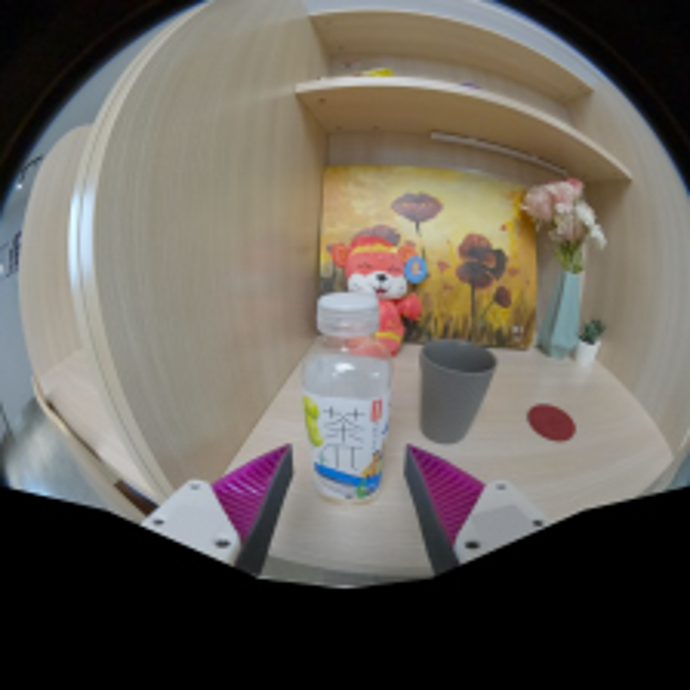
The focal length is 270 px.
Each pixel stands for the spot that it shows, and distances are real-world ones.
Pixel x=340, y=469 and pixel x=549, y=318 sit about 58.1 centimetres from each other.
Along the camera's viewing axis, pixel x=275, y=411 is 35.7 centimetres out.
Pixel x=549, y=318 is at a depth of 48.7 centimetres.
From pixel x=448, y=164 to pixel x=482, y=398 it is 55.3 centimetres.
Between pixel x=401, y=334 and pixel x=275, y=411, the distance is 27.2 centimetres.
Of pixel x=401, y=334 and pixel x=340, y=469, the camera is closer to pixel x=340, y=469.
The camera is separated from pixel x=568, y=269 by 41.8 centimetres.
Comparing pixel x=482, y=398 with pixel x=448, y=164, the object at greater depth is pixel x=448, y=164.
